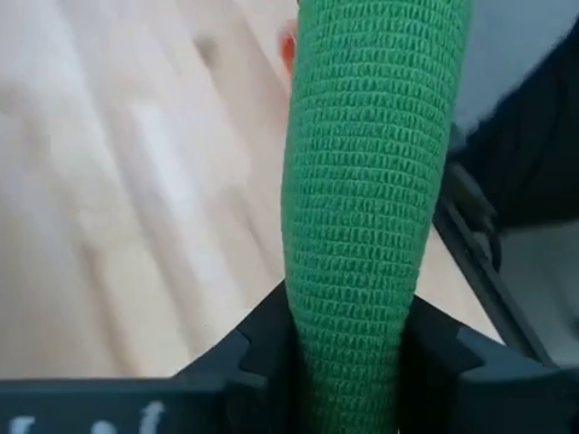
Compute the x-y correction (tool frame, no approach) needed to point the gripper at the green roll at (381, 47). (Unit: millimetres) No need to be exact. Just the number. Positive means right and down.
(+5, -61)
I'd like the distance from the camera to the green roll at (381, 47). (Unit: millimetres) No need to be exact. Just the number.
69
